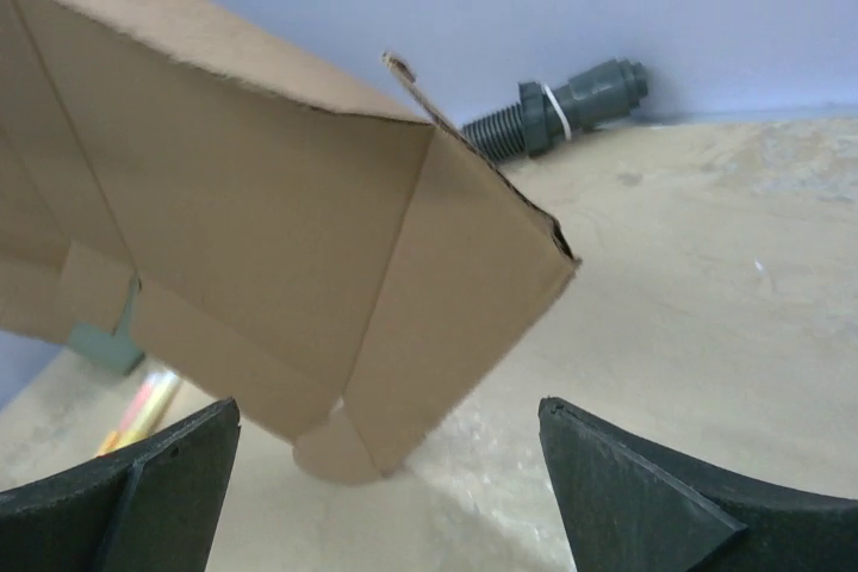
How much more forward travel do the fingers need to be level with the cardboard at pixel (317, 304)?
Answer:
The forward offset of the cardboard at pixel (317, 304) from the gripper's fingertips along the gripper's axis is 0.099 metres.
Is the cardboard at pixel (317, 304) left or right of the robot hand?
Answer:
To grasp the cardboard at pixel (317, 304), the jaws have to slide left.
